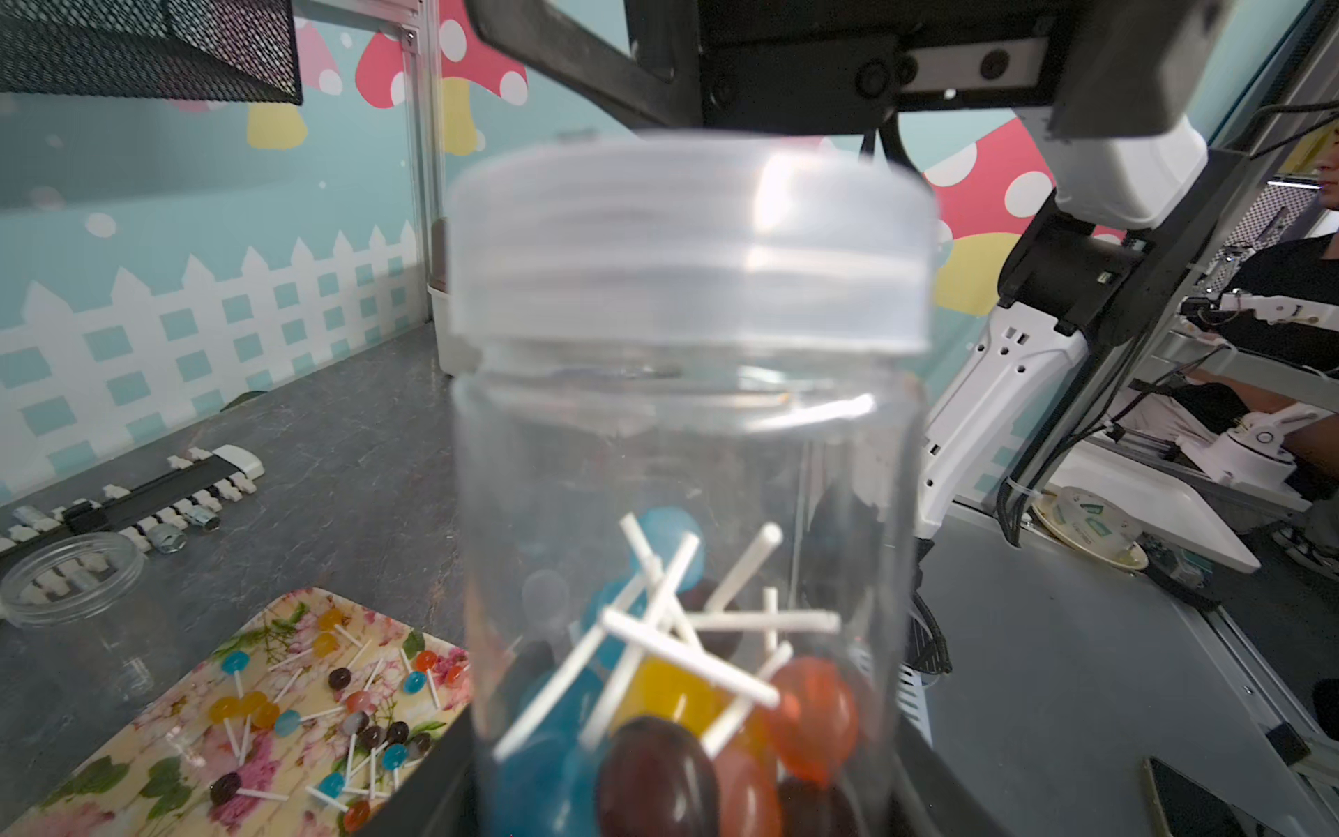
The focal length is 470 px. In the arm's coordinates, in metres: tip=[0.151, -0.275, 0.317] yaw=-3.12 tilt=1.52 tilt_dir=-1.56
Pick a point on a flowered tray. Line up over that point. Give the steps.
Flowered tray: pixel (141, 782)
Spot straight below the gripper: (676, 670)
Gap right in the picture ≈ -0.271 m
Gap up in the picture ≈ 0.082 m (measured parallel to the ground, though from here the point appears below the landing spot)
Picture right, in the arm's axes = (cos(yaw), sin(yaw)) = (cos(-3.12), sin(-3.12)) = (-1.000, -0.022)
Picture up, in the arm's axes = (-sin(yaw), cos(yaw)) = (0.022, -1.000)
Move = gap right × picture right + gap up × picture up = -0.271 × (-1.000, -0.022) + 0.082 × (0.022, -1.000) = (0.273, -0.076) m
Target = tip + move = (0.151, -0.275) + (0.273, -0.076) = (0.424, -0.351) m
Length of the move = √(0.273² + (-0.076)²) = 0.283 m
Already lined up (within 0.02 m)? 0.283 ≥ 0.02, so no
